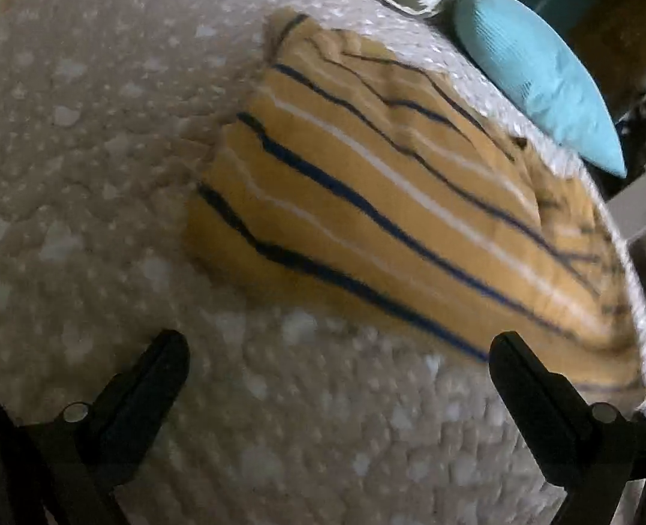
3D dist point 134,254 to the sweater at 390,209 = 10.4 cm
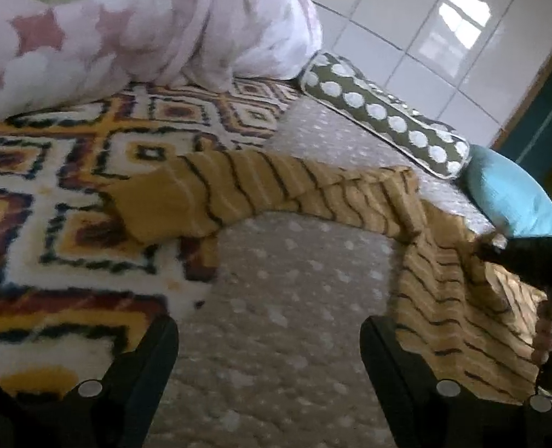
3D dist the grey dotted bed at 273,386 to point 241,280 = 8.0 cm
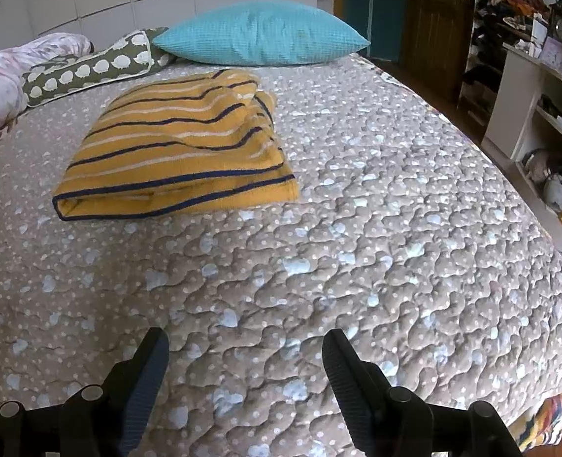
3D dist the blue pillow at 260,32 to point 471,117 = 198.5 cm
